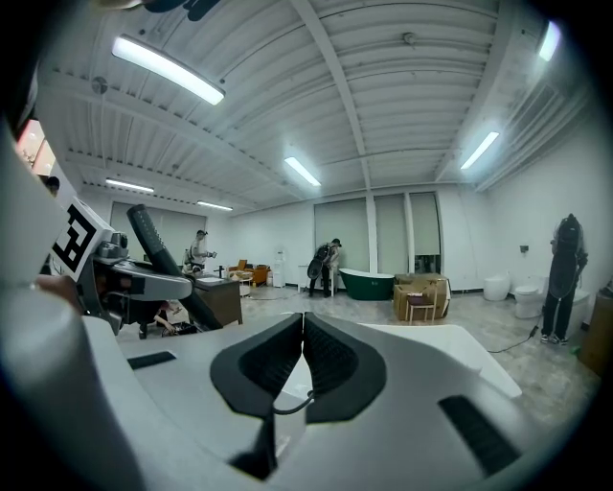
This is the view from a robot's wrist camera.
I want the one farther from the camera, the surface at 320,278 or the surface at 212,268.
the surface at 212,268
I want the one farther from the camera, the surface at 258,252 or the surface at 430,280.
the surface at 258,252
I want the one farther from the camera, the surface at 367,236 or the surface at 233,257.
the surface at 233,257
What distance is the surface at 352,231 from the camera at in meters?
3.79 metres
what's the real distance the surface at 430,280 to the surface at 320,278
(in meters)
2.40 metres
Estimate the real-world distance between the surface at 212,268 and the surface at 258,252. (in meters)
2.06 metres
